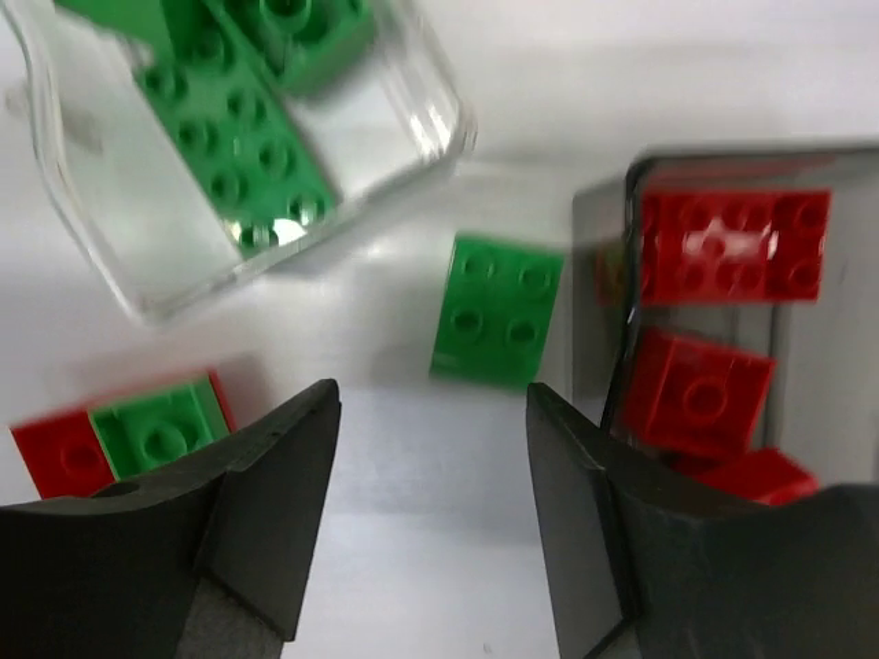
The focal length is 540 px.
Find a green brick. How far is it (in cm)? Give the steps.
Position in the image: (501, 284)
Endpoints: (483, 380), (510, 244)
Span in the image = sqrt((510 - 483)^2 + (380 - 244)^2) = 139 px
Actual span ≈ 4.1 cm
Distance = focal length * actual span / span in the image = 540 * 4.1 / 139 = 15.9 cm
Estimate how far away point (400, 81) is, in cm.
16.1
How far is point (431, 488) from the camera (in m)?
0.19
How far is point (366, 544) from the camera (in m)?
0.19
